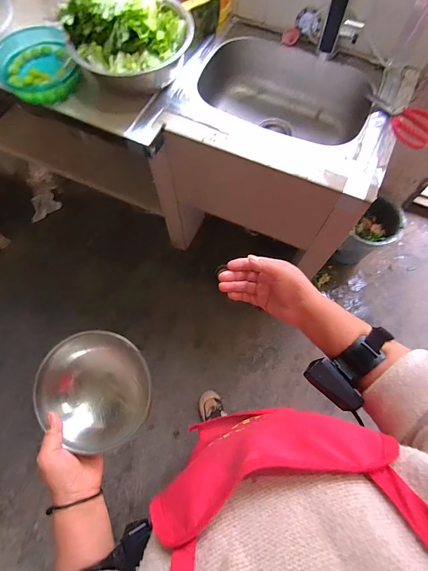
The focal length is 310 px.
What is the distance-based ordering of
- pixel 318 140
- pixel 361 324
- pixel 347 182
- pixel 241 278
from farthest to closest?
pixel 318 140
pixel 347 182
pixel 241 278
pixel 361 324

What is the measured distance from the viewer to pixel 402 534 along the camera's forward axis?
185mm

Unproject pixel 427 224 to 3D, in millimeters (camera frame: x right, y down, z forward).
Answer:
(1124, -319, 1610)

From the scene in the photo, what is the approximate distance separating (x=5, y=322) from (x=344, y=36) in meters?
1.716

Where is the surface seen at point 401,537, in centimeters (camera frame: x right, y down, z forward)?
(11.2, 15.0, 18.3)

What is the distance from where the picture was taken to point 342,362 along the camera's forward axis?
38.4 cm

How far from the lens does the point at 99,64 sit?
775 millimetres

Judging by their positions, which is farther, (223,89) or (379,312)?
(379,312)

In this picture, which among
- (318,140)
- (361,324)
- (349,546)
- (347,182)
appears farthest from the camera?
(318,140)

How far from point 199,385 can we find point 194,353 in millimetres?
142

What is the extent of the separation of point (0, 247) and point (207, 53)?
4.389ft

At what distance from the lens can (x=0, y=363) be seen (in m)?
1.381

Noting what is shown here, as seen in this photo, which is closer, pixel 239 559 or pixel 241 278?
pixel 239 559

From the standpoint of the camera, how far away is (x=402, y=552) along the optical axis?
0.569 ft

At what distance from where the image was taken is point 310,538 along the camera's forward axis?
199 mm

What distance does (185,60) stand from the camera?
34.71 inches

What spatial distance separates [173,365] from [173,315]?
0.239m

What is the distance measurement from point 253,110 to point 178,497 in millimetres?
1140

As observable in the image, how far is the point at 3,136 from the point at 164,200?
3.397ft

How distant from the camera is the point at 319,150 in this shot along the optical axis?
778mm

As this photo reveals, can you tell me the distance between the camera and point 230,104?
106.2 centimetres

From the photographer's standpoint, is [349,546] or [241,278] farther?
[241,278]

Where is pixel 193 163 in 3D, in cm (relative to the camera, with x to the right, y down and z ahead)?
(-6.2, -36.0, 90.4)
